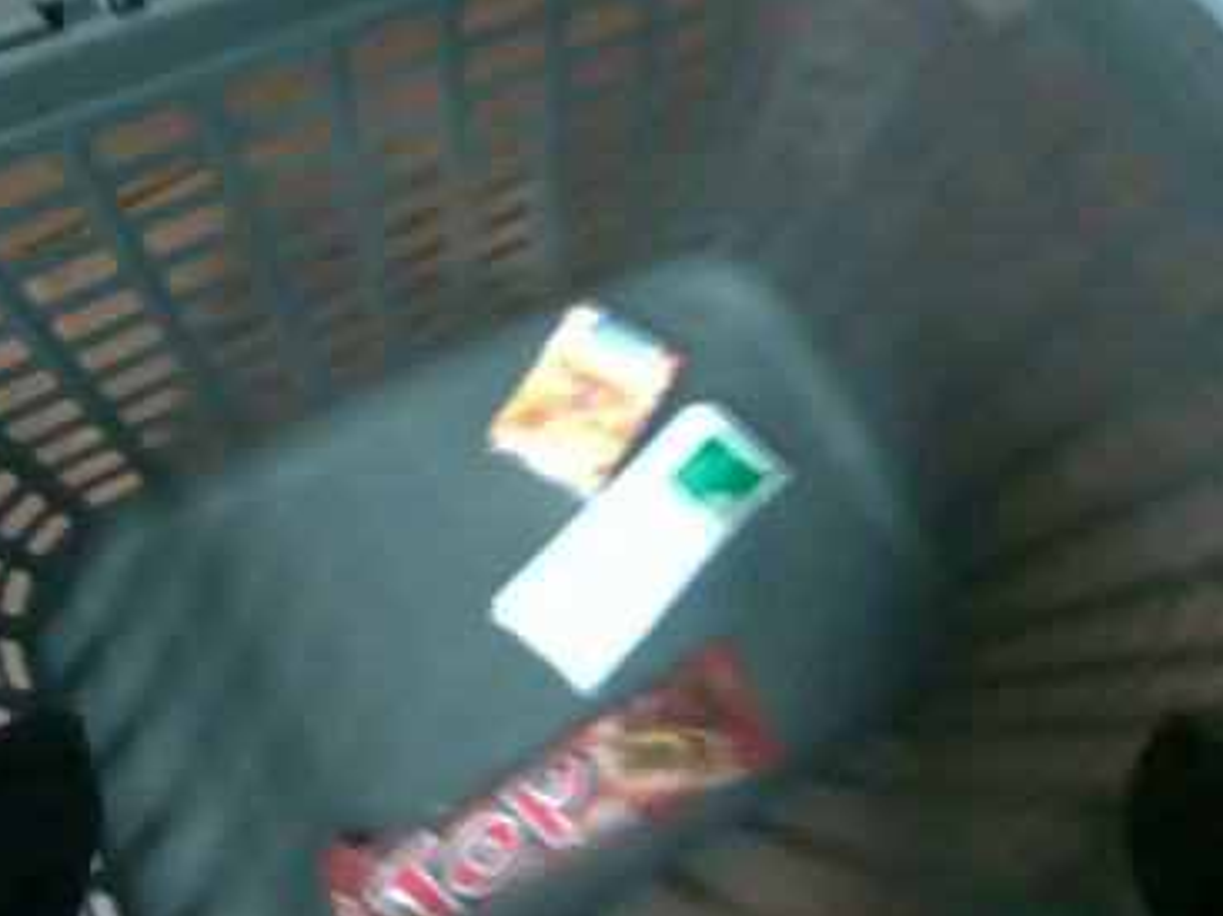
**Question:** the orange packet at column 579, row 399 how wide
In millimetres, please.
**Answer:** 54 millimetres.

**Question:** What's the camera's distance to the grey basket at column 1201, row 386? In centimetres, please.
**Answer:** 33.0 centimetres.

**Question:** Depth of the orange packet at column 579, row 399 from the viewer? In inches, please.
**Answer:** 18.3 inches.

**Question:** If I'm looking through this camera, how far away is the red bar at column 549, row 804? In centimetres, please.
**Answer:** 41.0 centimetres.

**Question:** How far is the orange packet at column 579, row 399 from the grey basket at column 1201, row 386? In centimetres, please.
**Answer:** 23.5 centimetres.

